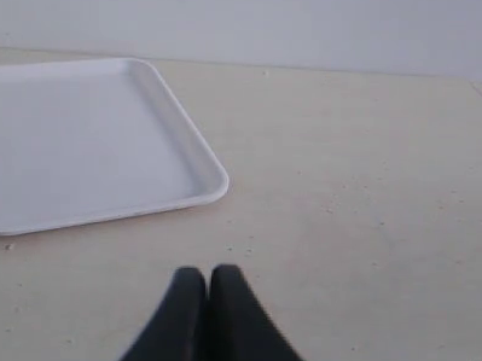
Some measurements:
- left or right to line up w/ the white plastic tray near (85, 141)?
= left
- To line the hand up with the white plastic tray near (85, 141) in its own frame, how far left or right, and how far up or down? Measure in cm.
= left: 10.5 / down: 10.1
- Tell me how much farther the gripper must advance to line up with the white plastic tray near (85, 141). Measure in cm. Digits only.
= 38.6
